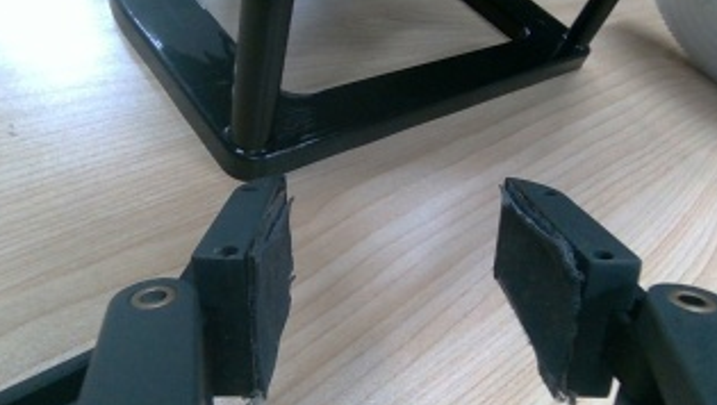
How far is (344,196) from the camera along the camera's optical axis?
206 millimetres

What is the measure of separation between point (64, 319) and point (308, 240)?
0.083m

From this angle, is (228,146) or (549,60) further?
(549,60)

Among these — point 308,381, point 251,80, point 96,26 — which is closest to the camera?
point 308,381

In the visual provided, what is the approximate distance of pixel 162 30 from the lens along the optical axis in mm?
227

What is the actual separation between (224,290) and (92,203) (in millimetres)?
118

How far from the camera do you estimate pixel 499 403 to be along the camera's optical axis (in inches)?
6.41

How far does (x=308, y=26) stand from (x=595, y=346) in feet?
0.803

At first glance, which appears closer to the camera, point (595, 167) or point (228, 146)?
point (228, 146)

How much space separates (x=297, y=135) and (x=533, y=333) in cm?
13.7

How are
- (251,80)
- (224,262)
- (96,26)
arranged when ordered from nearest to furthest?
(224,262), (251,80), (96,26)

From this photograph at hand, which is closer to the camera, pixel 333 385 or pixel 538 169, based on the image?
pixel 333 385

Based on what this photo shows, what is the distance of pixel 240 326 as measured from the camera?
8.0 centimetres

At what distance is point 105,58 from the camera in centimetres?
22.3

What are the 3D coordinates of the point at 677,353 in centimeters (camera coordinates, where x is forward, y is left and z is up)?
(6.1, -4.0, -1.9)

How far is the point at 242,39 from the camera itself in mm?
164

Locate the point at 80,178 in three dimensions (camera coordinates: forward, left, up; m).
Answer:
(0.178, 0.100, 0.008)

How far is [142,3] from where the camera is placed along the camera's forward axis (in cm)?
23.6

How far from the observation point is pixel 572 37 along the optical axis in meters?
0.329

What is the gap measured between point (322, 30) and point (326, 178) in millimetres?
113

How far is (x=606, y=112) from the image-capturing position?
0.311 m

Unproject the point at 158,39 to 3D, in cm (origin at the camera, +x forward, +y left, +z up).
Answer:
(22.2, 8.9, 7.2)

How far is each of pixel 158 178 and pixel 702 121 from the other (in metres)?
0.351
